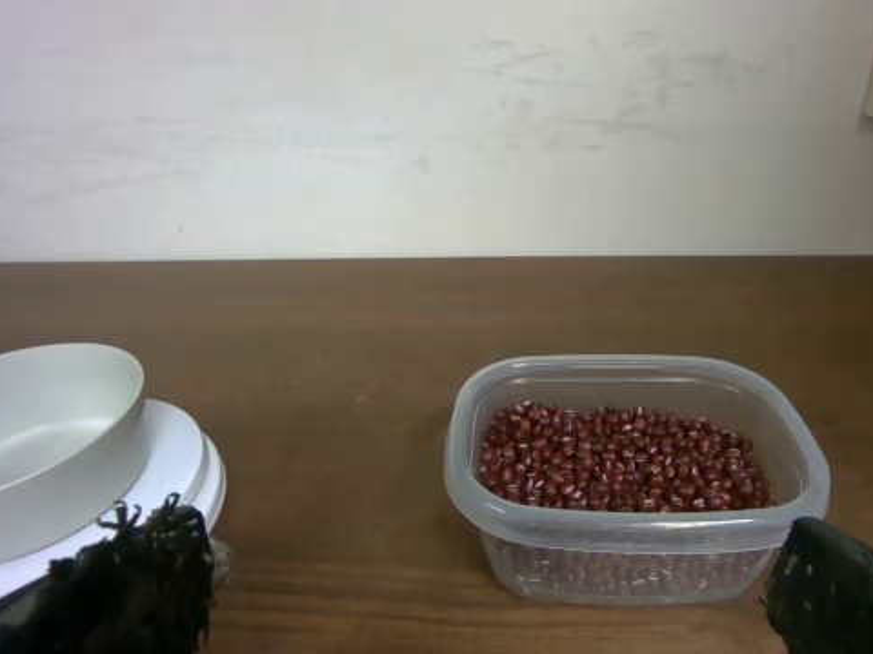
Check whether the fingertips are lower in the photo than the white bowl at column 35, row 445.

yes

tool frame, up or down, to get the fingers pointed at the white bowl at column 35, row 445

down

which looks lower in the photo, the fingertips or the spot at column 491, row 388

the fingertips

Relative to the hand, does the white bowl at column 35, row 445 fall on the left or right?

left

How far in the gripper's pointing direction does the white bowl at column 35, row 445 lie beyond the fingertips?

18.5 centimetres

